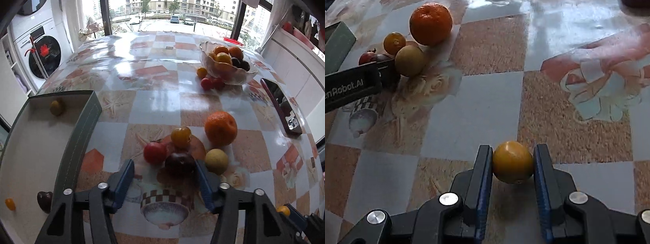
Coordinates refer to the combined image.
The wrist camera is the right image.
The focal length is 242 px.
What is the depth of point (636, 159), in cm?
11.2
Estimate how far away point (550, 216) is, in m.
0.07
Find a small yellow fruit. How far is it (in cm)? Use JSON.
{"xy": [512, 162], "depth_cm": 10.6}
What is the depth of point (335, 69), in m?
0.24
